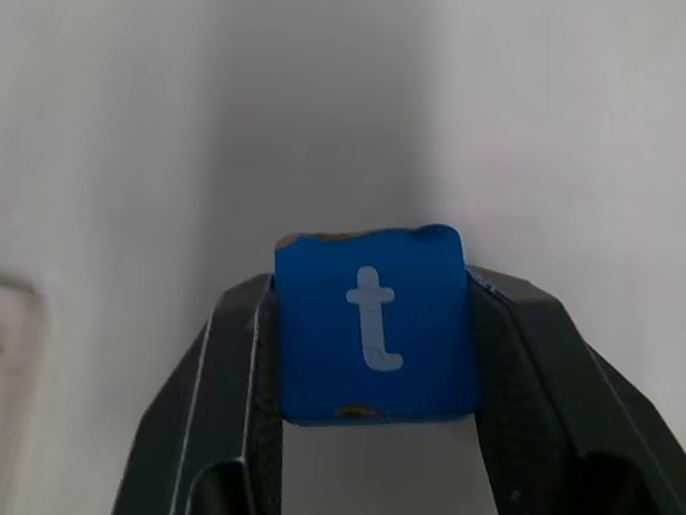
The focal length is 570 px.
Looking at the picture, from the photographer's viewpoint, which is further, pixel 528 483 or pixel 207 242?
pixel 207 242

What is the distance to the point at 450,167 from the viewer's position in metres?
0.110

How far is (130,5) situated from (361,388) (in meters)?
0.110

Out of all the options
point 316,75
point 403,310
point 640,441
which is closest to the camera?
point 640,441

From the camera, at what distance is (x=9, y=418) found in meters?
0.115

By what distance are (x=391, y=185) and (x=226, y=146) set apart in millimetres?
38

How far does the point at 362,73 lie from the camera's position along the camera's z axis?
0.121 meters

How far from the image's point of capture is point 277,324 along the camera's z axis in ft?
0.302

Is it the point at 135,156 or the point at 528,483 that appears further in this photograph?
the point at 135,156

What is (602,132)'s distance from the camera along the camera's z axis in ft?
0.362

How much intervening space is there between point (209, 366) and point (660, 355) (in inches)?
2.89

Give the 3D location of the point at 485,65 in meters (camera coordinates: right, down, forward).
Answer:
(0.029, -0.039, 0.118)

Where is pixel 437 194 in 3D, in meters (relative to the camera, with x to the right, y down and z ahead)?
(0.017, -0.012, 0.108)

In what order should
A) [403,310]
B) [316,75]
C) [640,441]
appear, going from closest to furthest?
[640,441] → [403,310] → [316,75]

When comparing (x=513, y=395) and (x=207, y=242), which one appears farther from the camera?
(x=207, y=242)

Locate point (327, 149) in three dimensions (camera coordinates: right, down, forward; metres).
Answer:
(-0.003, -0.022, 0.116)

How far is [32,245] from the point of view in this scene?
124 millimetres

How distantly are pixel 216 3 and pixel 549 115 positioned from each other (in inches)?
3.11

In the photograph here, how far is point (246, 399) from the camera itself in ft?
0.214

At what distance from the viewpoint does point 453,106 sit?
116 millimetres

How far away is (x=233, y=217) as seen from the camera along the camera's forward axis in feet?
0.377
